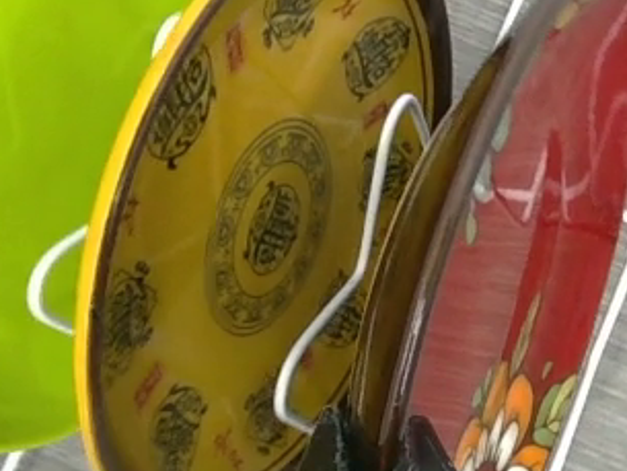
Input: What's the distance to the spot at pixel column 539, row 237 from the camera position? [centimeters]
Output: 17.6 centimetres
Input: How far does the spot at pixel column 134, row 142 lie from the point of view of this shot? [centimeters]
Output: 13.2 centimetres
Input: Is the spot at pixel column 272, row 155 further away from the camera than the spot at pixel column 227, row 75?
Output: Yes
Input: which is deeper the spot at pixel column 3, row 120 or the spot at pixel column 566, row 7
Output: The spot at pixel column 3, row 120
Input: how far is it the spot at pixel column 539, row 237 to the spot at pixel column 3, row 120
[centimeters]
Output: 12.3 centimetres
Input: The spot at pixel column 35, row 297: less than 43 centimetres from camera?
Output: Yes
